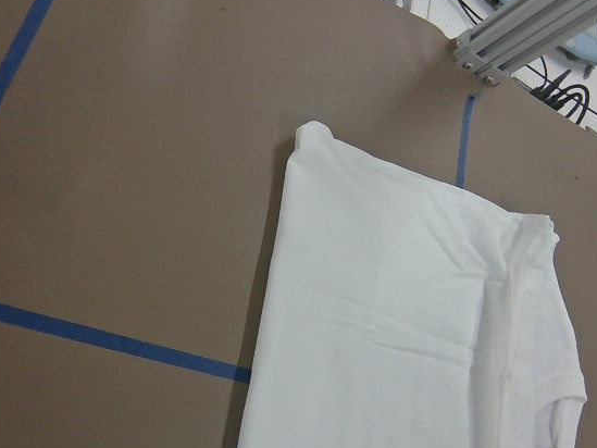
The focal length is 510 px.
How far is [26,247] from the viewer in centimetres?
31.0

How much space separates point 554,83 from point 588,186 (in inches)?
5.80

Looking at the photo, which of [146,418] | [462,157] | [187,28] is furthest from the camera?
[462,157]

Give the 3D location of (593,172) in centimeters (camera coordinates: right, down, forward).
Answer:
(37.4, -6.6, 64.3)

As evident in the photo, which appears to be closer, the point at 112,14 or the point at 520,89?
the point at 112,14

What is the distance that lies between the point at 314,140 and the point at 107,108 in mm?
169

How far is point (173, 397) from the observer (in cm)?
33.0

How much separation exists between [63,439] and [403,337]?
0.268 metres

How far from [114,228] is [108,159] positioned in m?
0.049

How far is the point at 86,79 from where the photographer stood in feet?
1.166

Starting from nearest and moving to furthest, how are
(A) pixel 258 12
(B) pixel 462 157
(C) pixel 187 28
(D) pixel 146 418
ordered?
(D) pixel 146 418 < (C) pixel 187 28 < (A) pixel 258 12 < (B) pixel 462 157

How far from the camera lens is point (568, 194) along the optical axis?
1.984 feet

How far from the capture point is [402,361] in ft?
1.392

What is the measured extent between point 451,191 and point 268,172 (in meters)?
0.202

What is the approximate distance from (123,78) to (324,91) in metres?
0.176

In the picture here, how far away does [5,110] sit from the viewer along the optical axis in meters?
0.325

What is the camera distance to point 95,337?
31.6 cm

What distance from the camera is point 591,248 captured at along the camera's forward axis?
599 millimetres

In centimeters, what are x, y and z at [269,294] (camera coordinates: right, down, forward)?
(-2.2, 5.3, 38.1)

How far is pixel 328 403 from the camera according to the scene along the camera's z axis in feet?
1.249

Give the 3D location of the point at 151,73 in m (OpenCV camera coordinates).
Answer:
(-0.110, -0.113, 0.381)

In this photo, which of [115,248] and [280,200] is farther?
[280,200]

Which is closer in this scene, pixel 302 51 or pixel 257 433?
pixel 257 433
